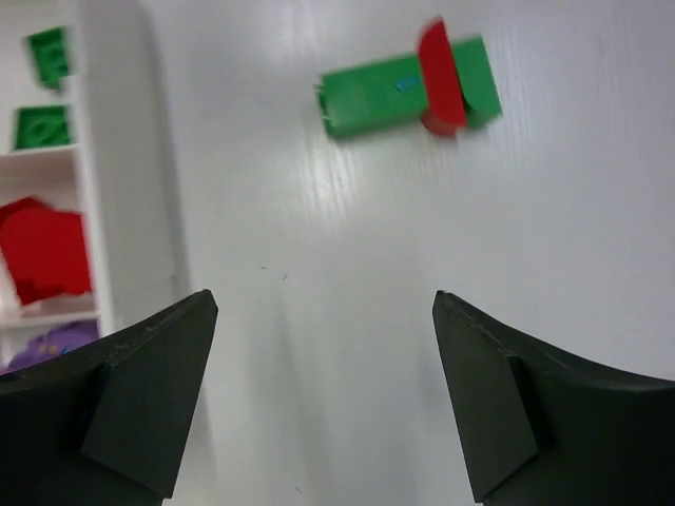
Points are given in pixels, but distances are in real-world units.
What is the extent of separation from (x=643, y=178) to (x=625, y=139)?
0.028 meters

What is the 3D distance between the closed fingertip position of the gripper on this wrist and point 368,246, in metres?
0.129

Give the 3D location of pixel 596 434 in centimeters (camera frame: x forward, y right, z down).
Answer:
(5.8, 3.6, 2.6)

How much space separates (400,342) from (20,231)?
22.8 centimetres

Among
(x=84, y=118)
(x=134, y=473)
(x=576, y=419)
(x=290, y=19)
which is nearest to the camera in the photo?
(x=576, y=419)

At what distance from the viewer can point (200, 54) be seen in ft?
0.879

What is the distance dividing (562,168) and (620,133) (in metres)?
0.043

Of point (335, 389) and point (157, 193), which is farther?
point (335, 389)

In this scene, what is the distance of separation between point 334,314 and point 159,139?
6.41 inches

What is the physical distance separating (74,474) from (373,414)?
229mm

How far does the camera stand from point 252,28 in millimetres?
266

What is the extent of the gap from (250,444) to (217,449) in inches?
0.91

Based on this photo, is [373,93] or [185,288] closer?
[373,93]

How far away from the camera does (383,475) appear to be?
11.13 inches

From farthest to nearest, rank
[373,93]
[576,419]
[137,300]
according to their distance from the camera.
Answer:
[373,93] > [137,300] > [576,419]

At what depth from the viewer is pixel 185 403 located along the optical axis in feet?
0.407

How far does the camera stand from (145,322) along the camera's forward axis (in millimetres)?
115

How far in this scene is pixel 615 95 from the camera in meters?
0.265

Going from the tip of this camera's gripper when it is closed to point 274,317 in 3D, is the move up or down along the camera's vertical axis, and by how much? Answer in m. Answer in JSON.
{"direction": "down", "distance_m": 0.025}

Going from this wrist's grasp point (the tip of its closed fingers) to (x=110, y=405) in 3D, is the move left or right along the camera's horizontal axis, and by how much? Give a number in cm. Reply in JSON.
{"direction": "left", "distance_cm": 4.1}

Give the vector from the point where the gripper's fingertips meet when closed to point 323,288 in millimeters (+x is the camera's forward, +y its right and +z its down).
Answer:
(126, -5, 5)

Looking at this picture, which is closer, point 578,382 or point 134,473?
point 578,382

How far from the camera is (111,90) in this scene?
8.17 inches

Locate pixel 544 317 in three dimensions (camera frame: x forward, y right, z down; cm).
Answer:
(27.4, 13.6, 4.3)

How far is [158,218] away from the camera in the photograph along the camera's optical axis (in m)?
0.253

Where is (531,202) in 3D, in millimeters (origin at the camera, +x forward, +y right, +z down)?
(270, 124, -33)

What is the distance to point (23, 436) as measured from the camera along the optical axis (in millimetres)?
62
